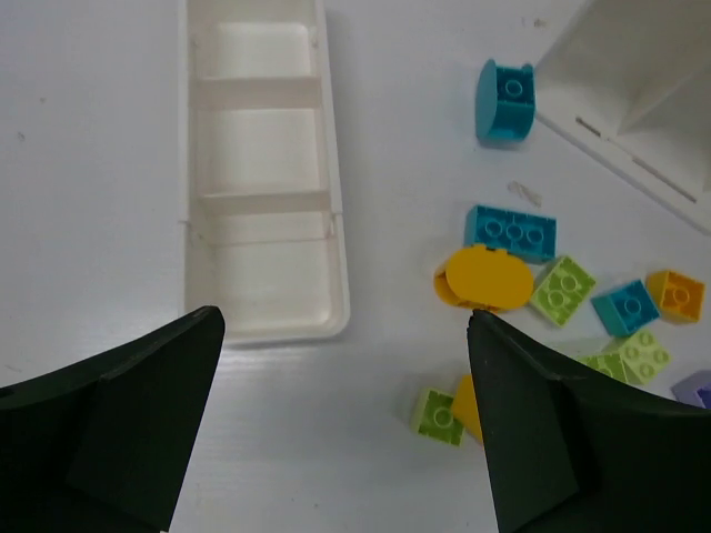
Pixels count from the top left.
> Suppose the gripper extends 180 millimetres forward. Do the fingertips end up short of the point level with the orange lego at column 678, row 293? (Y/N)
N
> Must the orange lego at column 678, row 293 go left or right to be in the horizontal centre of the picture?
left
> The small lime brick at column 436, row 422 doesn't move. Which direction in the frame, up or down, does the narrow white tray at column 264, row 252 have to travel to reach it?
down
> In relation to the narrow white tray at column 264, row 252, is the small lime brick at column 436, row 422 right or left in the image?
right
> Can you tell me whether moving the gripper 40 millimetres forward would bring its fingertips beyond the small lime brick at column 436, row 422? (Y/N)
Y
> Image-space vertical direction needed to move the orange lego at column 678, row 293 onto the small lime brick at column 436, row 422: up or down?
down
